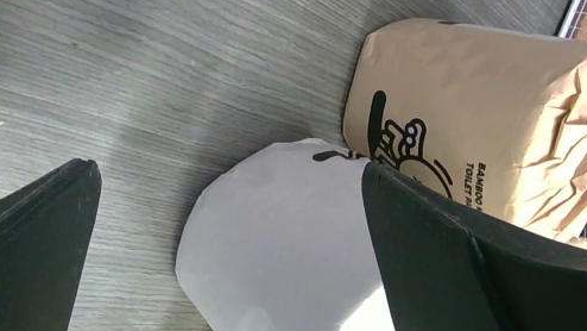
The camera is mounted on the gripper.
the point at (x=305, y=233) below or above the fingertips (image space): below
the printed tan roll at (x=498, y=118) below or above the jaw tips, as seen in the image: above
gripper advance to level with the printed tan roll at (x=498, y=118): 4 cm
